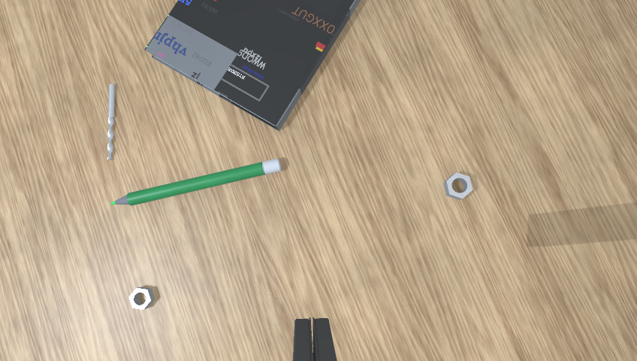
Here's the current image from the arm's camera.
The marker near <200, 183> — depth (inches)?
About 13.5 inches from the camera.
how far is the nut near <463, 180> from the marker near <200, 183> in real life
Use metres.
It's about 0.219 metres.
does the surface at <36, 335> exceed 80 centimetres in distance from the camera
No.
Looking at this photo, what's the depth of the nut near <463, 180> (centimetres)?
Somewhere near 34.0 centimetres.
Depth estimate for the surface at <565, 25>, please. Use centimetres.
Depth: 36.4 centimetres.
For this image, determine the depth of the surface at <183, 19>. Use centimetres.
Somewhere near 36.1 centimetres.
